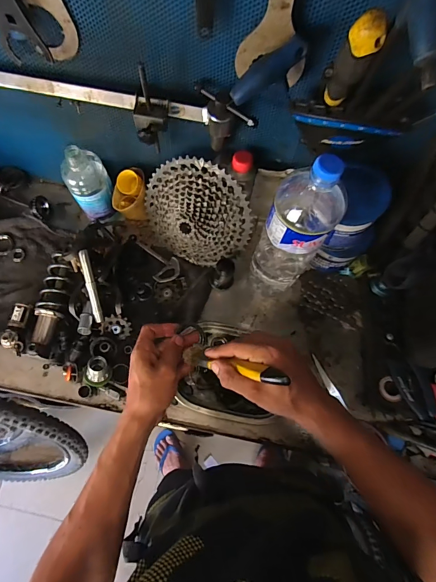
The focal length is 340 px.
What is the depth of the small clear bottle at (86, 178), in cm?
62.4
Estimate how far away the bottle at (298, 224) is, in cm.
51.5
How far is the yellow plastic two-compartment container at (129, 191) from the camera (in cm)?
63.5
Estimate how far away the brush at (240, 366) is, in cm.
42.4
